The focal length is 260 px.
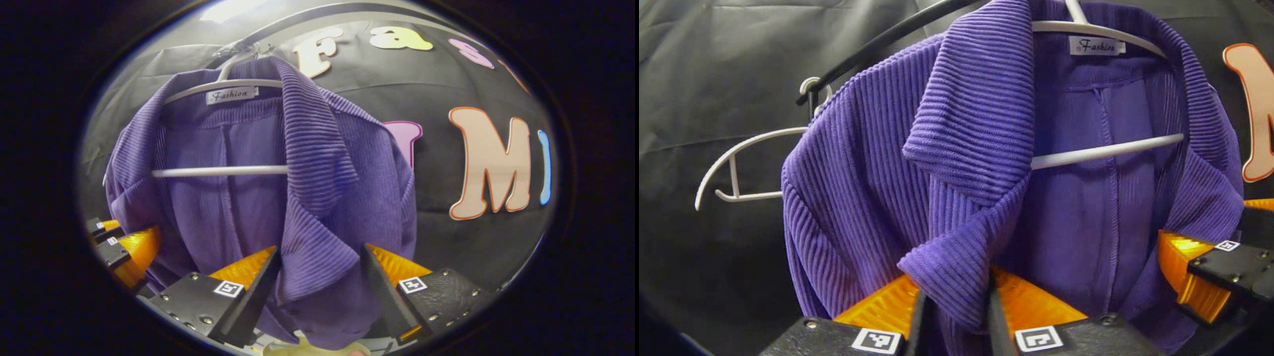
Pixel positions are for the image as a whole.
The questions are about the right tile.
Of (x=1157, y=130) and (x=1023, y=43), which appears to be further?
(x=1157, y=130)

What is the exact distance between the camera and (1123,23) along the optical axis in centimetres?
11.8

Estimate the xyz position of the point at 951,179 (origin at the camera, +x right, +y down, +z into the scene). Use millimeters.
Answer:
(-2, 0, 98)

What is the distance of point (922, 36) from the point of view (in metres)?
0.629

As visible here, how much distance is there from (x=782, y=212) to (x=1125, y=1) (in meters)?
0.817

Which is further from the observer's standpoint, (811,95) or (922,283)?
(811,95)

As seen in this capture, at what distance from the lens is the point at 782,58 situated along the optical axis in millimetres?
374

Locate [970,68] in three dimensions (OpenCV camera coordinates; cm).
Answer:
(0.6, -5.4, 9.9)

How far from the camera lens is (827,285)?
0.347 ft

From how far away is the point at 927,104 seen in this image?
0.317 feet

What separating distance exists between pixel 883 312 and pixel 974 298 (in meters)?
0.040

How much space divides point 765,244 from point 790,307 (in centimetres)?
17.2

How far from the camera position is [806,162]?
0.340 ft

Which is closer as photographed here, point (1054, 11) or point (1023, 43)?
point (1023, 43)

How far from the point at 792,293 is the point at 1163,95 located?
652mm

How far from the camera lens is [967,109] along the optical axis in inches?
3.88

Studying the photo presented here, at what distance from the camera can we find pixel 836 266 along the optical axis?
0.356 feet
